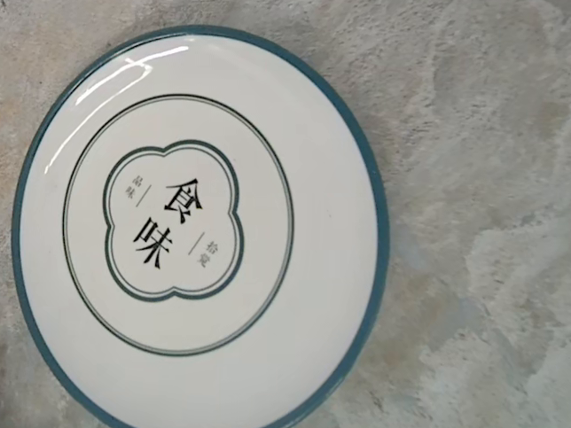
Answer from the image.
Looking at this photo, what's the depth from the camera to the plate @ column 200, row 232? It's 28.4 centimeters away.
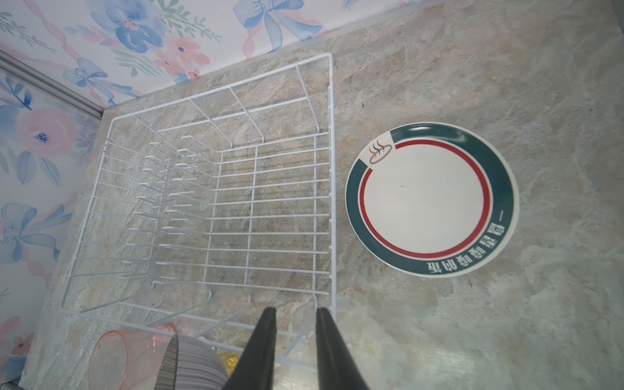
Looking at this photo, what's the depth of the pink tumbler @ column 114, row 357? It's 31.4 centimeters away.
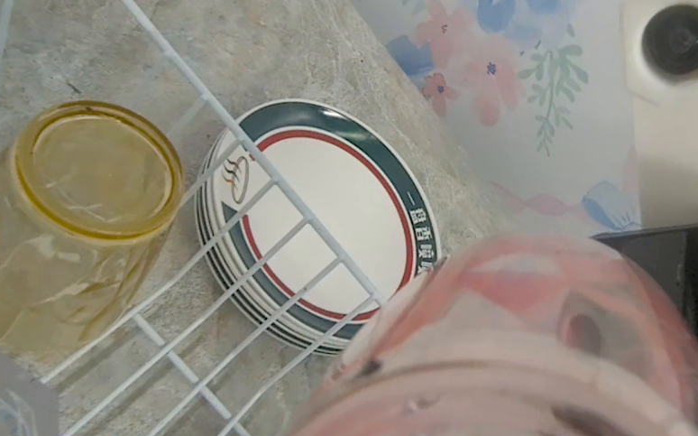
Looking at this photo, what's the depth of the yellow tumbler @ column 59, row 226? It's 26.6 centimeters away.
